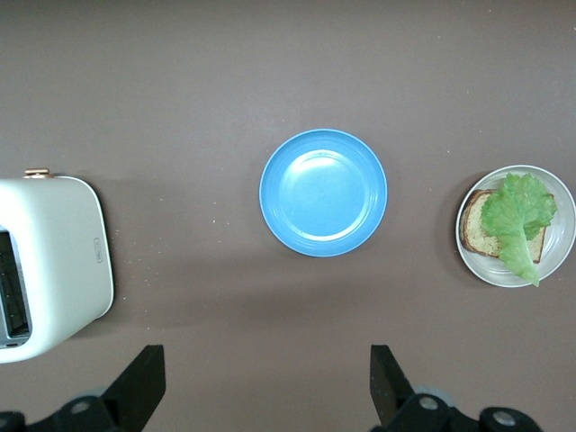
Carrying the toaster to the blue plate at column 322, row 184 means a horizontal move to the right in the frame.
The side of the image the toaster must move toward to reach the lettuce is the right.
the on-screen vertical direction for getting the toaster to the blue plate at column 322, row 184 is up
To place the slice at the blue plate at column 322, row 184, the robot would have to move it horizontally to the left in the image.
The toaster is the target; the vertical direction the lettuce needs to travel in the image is down.
